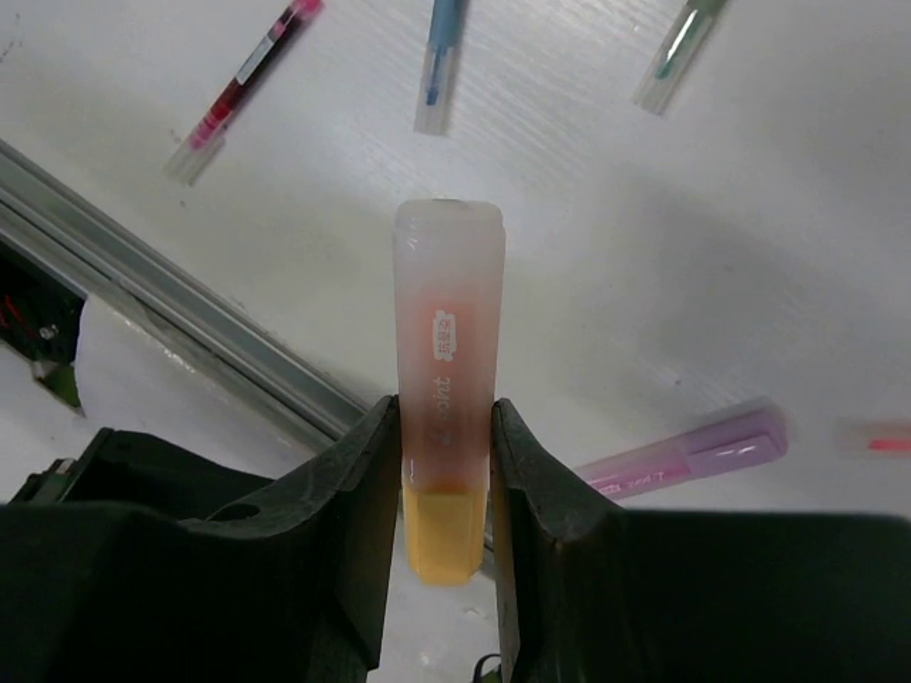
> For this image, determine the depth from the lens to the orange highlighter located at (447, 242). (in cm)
11.7 centimeters
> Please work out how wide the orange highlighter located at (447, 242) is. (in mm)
22 millimeters
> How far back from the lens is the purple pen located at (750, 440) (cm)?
26.6 centimeters
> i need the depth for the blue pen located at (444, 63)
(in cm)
24.8 centimeters
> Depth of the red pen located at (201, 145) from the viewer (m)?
0.318 meters
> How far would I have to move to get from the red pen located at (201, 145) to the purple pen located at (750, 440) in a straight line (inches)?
13.1 inches
